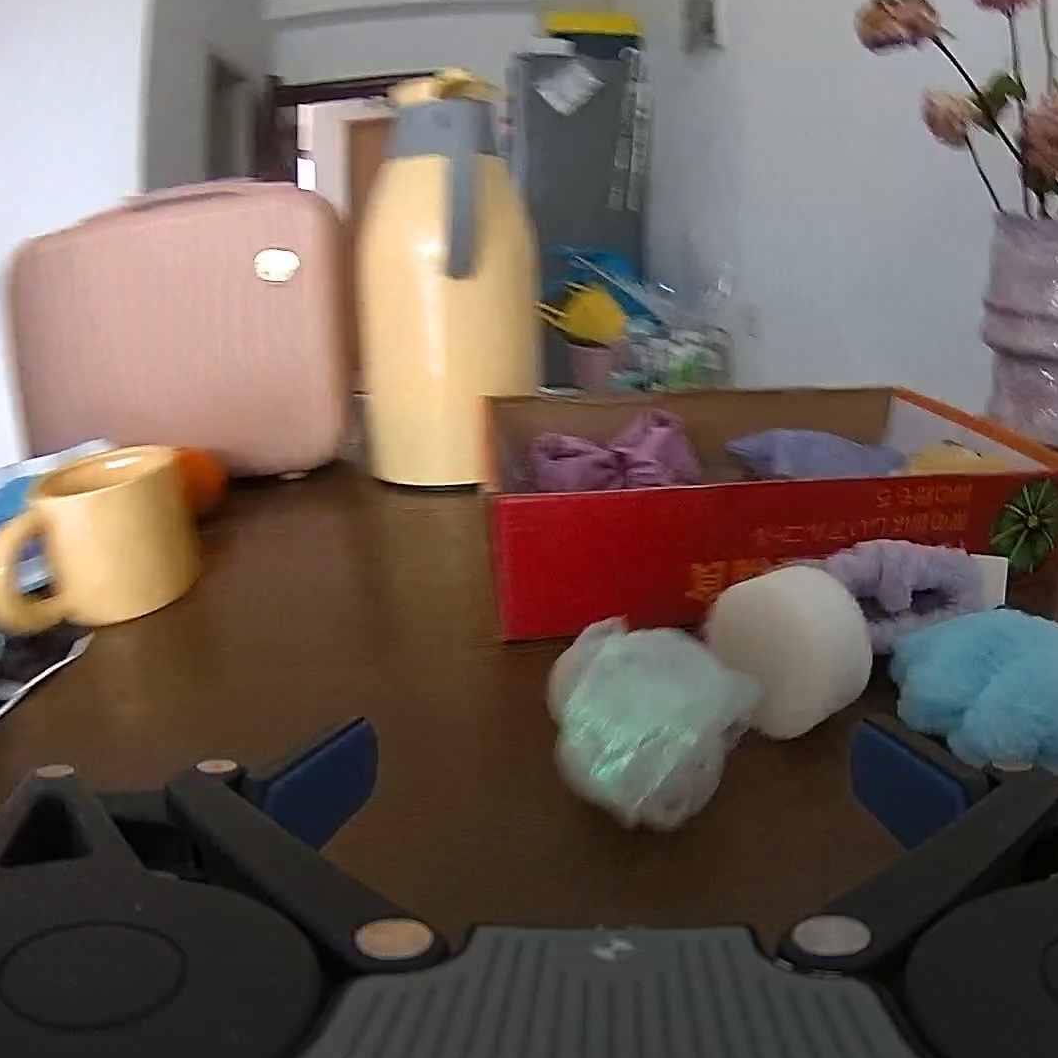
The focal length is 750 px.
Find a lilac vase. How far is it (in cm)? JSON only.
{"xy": [1046, 285], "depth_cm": 61.5}
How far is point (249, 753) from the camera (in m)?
0.252
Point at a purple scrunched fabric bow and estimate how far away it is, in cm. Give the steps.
Location: (651, 452)
Opposite edges: (529, 458), (690, 445)
Apparent size = sqrt((690 - 529)^2 + (458 - 445)^2) = 162 px
Physical size ≈ 10.5 cm
Depth = focal length * physical size / apparent size = 750 * 10.5 / 162 = 48.6 cm
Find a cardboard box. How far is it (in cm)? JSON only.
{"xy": [573, 556], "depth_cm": 32.2}
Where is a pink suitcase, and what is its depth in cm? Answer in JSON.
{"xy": [184, 317], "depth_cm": 47.9}
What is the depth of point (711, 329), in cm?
221.7
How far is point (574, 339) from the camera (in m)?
2.832
